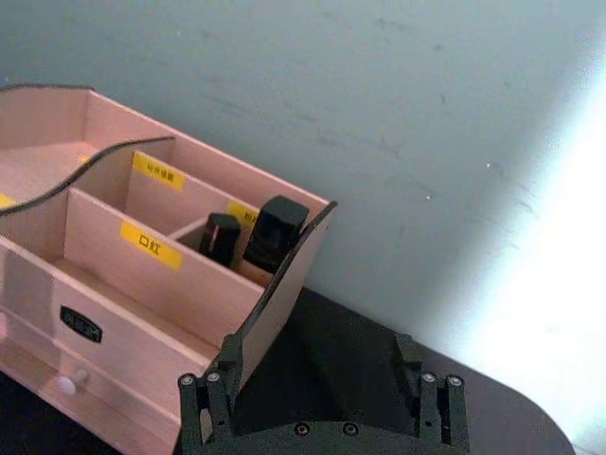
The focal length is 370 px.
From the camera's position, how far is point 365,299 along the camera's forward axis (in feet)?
1.47

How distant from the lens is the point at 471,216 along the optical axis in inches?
14.98

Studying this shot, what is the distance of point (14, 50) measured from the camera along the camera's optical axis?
47.0 cm

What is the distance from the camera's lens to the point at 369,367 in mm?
362

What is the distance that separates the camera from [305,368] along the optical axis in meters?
0.33

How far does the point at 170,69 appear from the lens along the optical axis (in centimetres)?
41.9

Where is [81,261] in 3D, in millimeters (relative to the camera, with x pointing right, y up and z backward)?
(-164, -25, -277)

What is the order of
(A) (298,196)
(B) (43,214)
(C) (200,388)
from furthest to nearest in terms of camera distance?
1. (A) (298,196)
2. (B) (43,214)
3. (C) (200,388)

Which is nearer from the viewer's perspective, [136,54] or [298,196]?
[298,196]

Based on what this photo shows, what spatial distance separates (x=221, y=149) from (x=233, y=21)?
0.441 feet

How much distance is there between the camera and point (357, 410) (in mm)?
310

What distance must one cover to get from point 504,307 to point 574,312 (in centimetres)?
6.6

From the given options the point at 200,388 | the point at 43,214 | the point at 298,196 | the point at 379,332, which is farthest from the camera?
the point at 379,332

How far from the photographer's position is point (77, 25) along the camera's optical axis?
1.420 feet

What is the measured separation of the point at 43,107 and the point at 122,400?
26.8cm

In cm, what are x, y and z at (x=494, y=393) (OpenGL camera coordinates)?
(20.8, -17.8, -39.6)

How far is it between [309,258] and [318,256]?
0.456ft

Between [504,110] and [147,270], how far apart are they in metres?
0.34

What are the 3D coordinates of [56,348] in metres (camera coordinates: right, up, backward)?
(-0.152, -0.075, -0.230)

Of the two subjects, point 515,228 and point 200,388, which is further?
point 515,228

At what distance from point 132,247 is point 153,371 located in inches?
3.62

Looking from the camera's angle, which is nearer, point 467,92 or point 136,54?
point 467,92

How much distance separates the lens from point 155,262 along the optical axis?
25.2 cm
